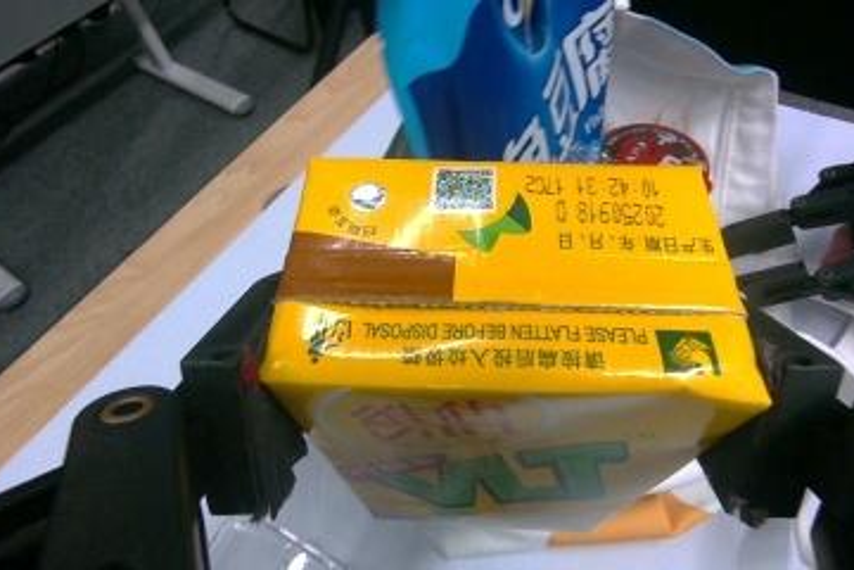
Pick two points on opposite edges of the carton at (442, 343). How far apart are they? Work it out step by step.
Physical span: about 6.4 cm
Endpoints: (269, 340), (753, 351)
Apparent span = sqrt((753 - 269)^2 + (351 - 340)^2) = 484 px
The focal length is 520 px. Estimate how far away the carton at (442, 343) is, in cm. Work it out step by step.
Depth = focal length * physical span / apparent span = 520 * 6.4 / 484 = 6.9 cm
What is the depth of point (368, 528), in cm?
26.6
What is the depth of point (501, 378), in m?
0.07
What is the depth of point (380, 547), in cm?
26.1
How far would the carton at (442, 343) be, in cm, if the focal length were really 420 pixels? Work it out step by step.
Depth = focal length * physical span / apparent span = 420 * 6.4 / 484 = 5.6 cm
